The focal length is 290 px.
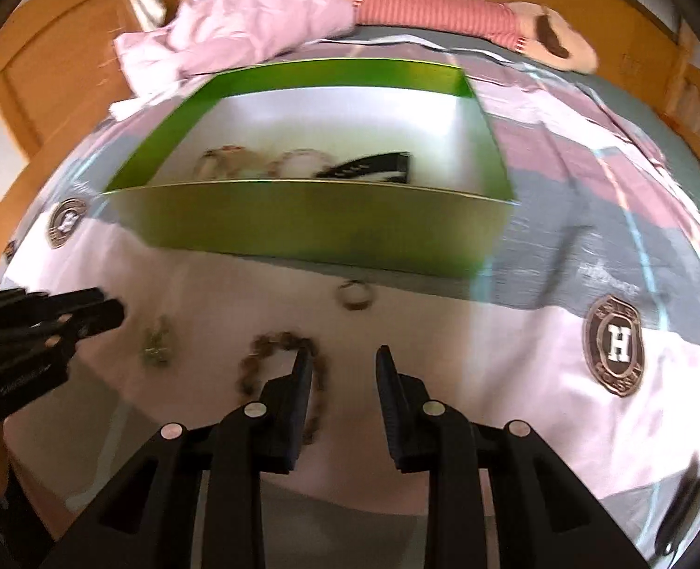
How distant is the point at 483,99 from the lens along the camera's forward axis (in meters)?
0.32

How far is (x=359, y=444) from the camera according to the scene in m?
0.14

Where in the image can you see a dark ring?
(356, 295)

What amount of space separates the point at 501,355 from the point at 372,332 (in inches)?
3.18

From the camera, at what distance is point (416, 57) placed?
0.40m

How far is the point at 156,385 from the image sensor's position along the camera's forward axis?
15.2cm

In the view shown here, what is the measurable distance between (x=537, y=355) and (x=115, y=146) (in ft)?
1.90

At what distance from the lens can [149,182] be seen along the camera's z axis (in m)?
0.20

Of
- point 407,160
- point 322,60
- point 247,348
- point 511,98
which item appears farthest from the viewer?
point 511,98

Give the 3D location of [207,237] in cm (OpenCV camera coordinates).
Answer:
(-10.0, -3.3, 18.4)

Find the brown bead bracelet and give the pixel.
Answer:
(266, 352)

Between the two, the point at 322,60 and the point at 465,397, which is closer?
the point at 465,397

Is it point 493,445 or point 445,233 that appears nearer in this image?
point 493,445

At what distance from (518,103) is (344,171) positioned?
330 millimetres

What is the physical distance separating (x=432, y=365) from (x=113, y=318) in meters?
0.19

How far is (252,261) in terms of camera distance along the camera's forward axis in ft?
0.64

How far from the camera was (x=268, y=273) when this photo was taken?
0.19 metres

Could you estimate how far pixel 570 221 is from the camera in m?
0.20

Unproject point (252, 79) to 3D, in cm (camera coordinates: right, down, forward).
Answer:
(-10.8, -22.9, 24.9)
